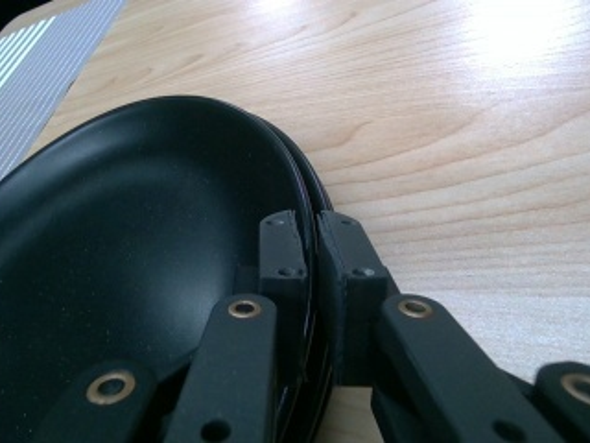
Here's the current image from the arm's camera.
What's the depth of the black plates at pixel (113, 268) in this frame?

roughly 17.8cm

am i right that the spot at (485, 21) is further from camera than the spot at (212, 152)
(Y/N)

Y

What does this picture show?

It shows a close-up of a black gripper at the edge of stacked black dishes on a pale wooden surface.

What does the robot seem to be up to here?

Gripping black dishes by the rim

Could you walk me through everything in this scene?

A dark gripper has its two fingers on either side of the rim of some stacked, shiny black dishes. They sit on a light wood-grain surface. In the upper left corner there is a grey and white striped area.

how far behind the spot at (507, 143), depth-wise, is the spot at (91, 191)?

roughly 4.3cm

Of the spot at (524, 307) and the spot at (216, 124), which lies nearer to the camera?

the spot at (524, 307)

